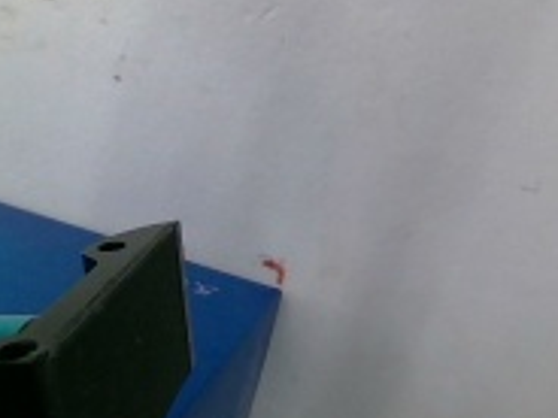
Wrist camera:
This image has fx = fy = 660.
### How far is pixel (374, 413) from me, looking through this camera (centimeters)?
Approximately 25.7 centimeters

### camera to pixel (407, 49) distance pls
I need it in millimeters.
Approximately 239 millimeters

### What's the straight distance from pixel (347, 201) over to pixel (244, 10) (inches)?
Approximately 3.1 inches

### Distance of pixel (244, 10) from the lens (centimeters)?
Approximately 25.0 centimeters

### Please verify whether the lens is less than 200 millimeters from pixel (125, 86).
No

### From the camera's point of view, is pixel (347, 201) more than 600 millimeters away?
No

